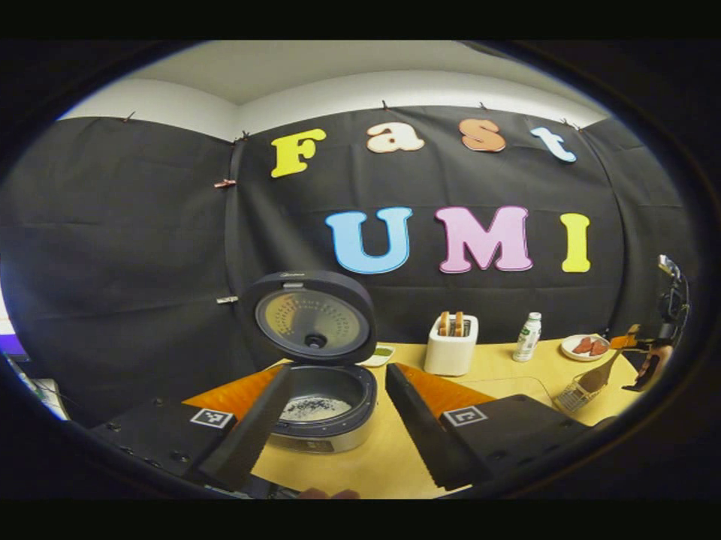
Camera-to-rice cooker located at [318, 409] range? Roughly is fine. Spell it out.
Four hundred twelve millimetres.
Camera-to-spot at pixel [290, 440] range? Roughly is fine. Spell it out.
Two hundred sixty-three millimetres.
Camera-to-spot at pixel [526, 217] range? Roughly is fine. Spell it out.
Six hundred ninety-eight millimetres.
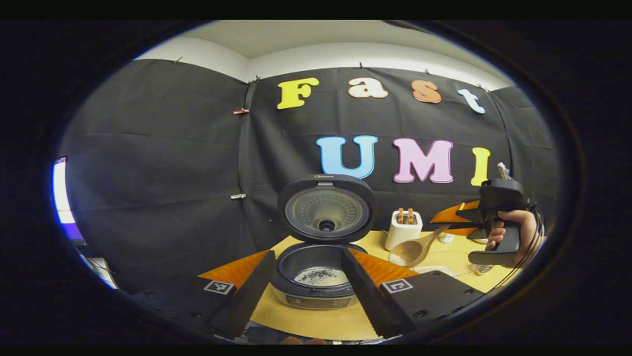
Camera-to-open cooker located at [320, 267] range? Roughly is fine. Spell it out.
Four hundred forty-seven millimetres.
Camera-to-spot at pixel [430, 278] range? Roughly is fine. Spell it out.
Sixty-five millimetres.
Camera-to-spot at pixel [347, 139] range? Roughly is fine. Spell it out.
Eight hundred seventy-three millimetres.
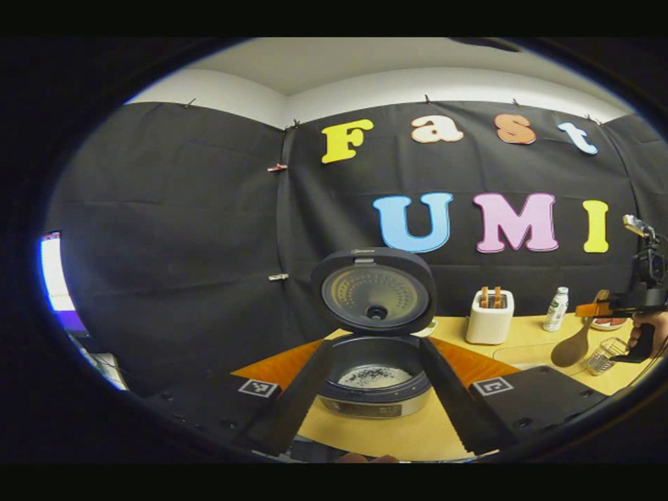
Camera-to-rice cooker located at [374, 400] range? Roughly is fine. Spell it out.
Two hundred sixty-two millimetres.
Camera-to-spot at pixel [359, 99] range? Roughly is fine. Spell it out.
Nine hundred forty-two millimetres.
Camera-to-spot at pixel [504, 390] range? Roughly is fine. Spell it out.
Fifty millimetres.
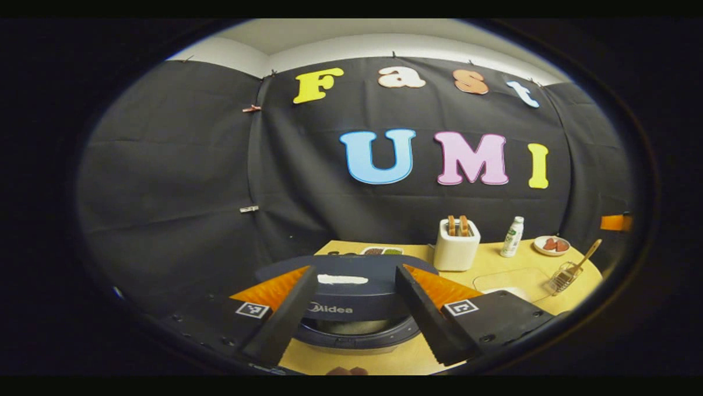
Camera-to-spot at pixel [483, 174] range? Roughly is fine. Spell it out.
Seven hundred thirteen millimetres.
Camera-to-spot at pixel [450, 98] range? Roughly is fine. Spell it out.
Six hundred seventy-nine millimetres.
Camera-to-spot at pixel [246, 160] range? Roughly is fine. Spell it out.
Nine hundred seventy-two millimetres.
